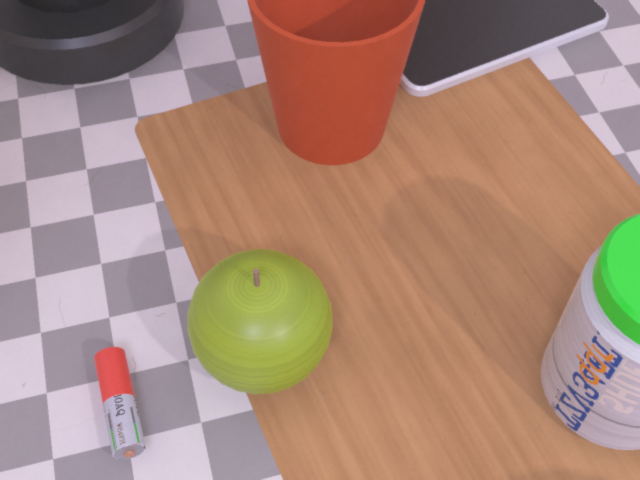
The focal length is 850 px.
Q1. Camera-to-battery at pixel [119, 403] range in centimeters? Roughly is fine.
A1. 37

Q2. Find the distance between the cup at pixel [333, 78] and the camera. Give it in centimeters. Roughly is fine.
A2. 41

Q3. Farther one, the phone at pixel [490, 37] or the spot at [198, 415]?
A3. phone at pixel [490, 37]

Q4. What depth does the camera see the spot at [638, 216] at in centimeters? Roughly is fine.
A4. 33

